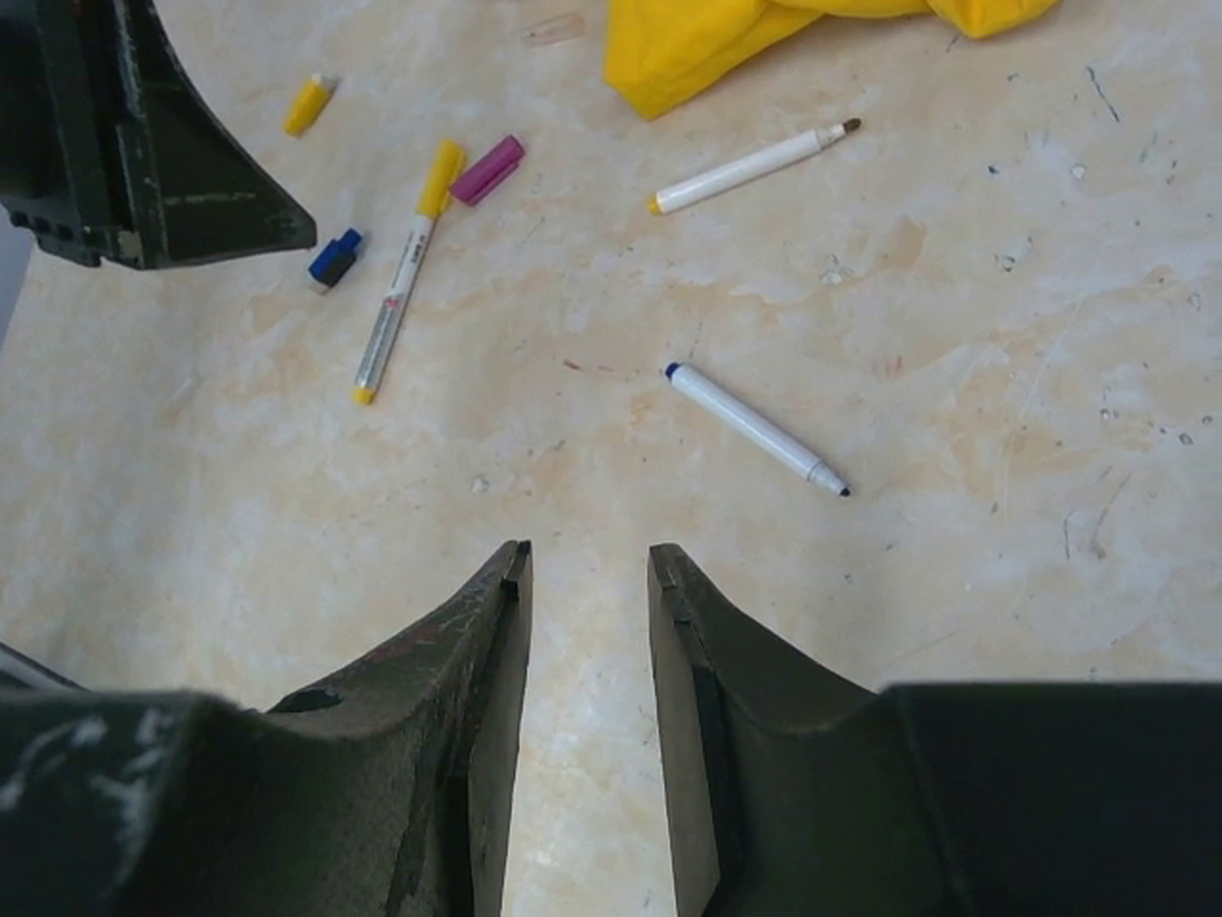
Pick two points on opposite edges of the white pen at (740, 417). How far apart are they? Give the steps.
Real size ≈ 8.4 cm
Endpoints: (667, 366), (849, 493)
Size in pixels = √((849 − 667)² + (493 − 366)²) = 222 px
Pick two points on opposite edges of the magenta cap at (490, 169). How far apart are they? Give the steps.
Real size ≈ 4.0 cm
Endpoints: (458, 199), (519, 144)
Size in pixels = √((519 − 458)² + (199 − 144)²) = 82 px
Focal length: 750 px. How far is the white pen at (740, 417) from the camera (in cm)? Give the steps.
Depth = focal length × real size ÷ size in pixels = 750 × 8.4 ÷ 222 = 28.4 cm
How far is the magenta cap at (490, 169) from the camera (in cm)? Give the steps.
Depth = focal length × real size ÷ size in pixels = 750 × 4.0 ÷ 82 = 36.6 cm
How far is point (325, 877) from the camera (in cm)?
5.0
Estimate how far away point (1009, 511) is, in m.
0.23
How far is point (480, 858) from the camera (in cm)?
8.9
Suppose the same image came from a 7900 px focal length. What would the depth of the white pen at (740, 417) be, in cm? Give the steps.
Depth = focal length × real size ÷ size in pixels = 7900 × 8.4 ÷ 222 = 298.9 cm
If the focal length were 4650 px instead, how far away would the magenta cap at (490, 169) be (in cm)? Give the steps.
Depth = focal length × real size ÷ size in pixels = 4650 × 4.0 ÷ 82 = 226.8 cm
